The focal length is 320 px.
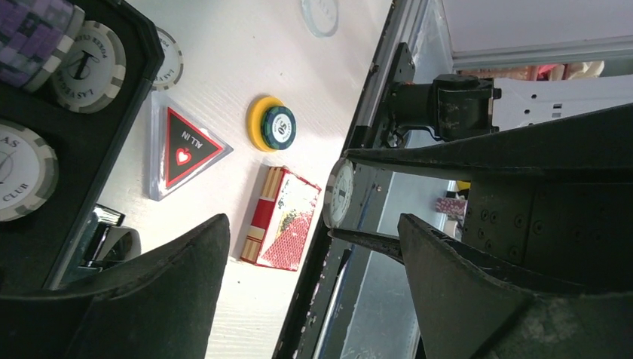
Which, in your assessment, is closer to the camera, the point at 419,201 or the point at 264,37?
the point at 264,37

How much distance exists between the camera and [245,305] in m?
0.304

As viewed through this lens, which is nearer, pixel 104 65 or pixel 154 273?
pixel 154 273

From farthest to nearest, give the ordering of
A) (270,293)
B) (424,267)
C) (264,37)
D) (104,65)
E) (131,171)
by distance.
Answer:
(270,293) > (264,37) > (131,171) > (104,65) > (424,267)

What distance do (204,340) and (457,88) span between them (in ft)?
1.356

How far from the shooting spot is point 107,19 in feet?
0.463

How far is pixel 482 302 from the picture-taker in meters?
0.072

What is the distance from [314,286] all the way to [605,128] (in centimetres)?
34.0

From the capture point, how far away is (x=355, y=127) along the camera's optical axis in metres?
0.439

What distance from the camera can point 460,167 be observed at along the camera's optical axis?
0.141 m

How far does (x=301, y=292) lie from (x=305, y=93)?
0.229 meters

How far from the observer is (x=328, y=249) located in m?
0.410

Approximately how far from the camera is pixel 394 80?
19.02 inches

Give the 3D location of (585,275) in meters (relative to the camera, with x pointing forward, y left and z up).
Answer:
(0.116, -0.097, -0.035)

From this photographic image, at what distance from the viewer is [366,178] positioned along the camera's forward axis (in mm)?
470

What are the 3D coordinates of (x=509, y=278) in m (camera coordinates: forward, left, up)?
(0.073, -0.044, -0.022)

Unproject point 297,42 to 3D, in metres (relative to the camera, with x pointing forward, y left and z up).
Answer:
(0.320, 0.019, 0.136)

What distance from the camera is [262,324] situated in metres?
0.328

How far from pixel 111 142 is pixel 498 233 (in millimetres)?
190

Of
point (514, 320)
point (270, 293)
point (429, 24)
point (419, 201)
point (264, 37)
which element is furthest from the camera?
point (419, 201)

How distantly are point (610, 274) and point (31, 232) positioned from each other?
21.4cm

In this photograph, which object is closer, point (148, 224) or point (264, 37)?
point (148, 224)

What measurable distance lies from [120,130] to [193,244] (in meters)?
0.082
